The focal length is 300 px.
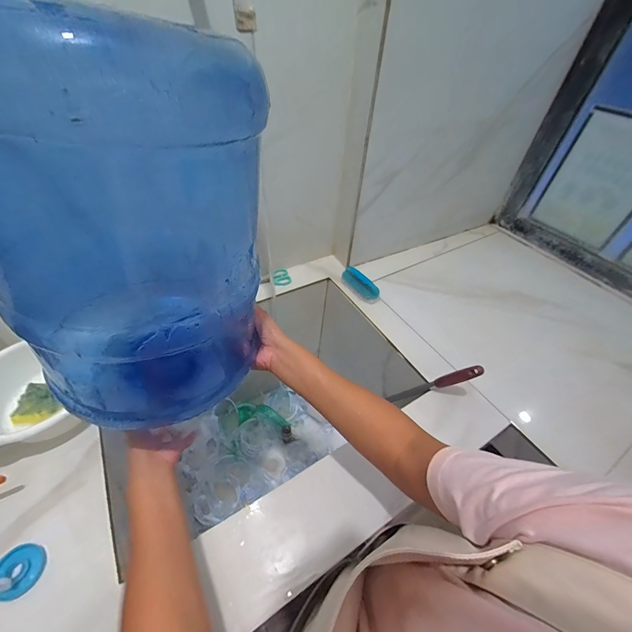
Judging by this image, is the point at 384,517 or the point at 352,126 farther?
the point at 352,126

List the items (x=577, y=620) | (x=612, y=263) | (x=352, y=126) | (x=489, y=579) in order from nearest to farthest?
(x=577, y=620) < (x=489, y=579) < (x=352, y=126) < (x=612, y=263)

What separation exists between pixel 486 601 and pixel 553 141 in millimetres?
1052

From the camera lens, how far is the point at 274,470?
0.864 metres

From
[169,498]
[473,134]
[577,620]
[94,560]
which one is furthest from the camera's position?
[473,134]

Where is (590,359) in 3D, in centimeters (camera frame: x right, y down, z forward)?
(69.2, 11.0, 76.7)

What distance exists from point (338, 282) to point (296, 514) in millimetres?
542

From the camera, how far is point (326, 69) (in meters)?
0.643

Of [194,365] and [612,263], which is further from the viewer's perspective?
[612,263]

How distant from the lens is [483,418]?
64.1 centimetres

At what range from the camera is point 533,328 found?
2.760 ft

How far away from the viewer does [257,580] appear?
41.9 cm

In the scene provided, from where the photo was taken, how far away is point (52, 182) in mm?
236

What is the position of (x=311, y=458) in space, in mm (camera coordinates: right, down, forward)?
(-12, 421, 898)

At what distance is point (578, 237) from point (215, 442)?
1261 millimetres

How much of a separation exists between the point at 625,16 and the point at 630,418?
899 mm

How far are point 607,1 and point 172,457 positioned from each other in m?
1.233

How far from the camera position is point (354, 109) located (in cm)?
63.6

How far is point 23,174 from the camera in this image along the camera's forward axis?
22.2 cm

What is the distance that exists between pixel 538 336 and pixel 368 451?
716mm

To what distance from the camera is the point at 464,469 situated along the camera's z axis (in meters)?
0.286

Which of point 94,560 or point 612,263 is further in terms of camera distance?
point 612,263

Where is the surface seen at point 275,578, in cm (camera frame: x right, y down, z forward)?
(-5.6, 36.5, 42.3)
